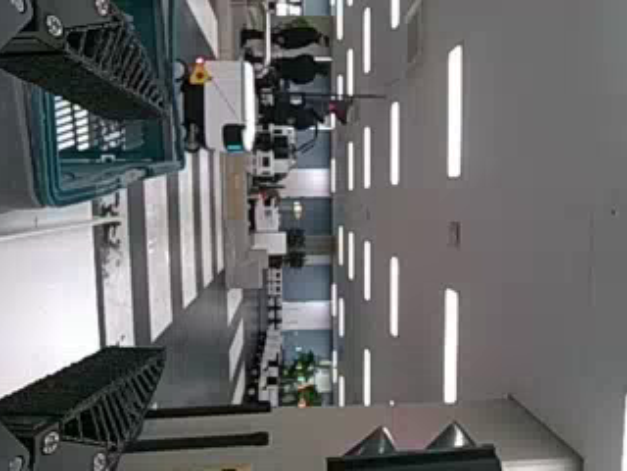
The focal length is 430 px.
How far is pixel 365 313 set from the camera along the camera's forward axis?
29.177ft

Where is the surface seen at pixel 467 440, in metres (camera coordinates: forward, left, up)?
(1.900, -0.695, -0.927)

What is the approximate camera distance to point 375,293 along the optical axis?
811.8 centimetres

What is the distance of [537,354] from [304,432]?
5.432 ft

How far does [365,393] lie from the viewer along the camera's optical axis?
896.0cm

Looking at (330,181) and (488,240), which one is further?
(330,181)

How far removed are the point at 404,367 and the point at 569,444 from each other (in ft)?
12.313

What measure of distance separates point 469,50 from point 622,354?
9.630ft

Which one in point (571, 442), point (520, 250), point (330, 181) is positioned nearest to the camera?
point (571, 442)

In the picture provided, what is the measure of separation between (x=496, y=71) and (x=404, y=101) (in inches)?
108.94

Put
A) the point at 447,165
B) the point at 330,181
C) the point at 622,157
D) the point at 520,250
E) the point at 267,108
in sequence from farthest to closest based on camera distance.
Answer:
the point at 330,181 > the point at 267,108 > the point at 447,165 > the point at 520,250 > the point at 622,157

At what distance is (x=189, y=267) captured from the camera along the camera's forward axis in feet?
14.120

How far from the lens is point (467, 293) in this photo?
4000mm

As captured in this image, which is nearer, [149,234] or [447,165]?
[149,234]

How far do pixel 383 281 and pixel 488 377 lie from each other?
12.889 feet

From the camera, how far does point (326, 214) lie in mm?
12442

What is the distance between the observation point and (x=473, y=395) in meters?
3.844

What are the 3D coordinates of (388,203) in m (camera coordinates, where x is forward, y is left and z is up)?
(7.054, -1.256, 0.539)

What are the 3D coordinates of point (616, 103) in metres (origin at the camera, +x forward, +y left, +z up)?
(2.115, -1.544, 0.676)

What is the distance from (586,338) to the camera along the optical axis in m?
2.355

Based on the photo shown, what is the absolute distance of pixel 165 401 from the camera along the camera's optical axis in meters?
3.470

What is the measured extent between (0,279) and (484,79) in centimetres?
386.2

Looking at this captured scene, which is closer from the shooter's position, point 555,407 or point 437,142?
point 555,407
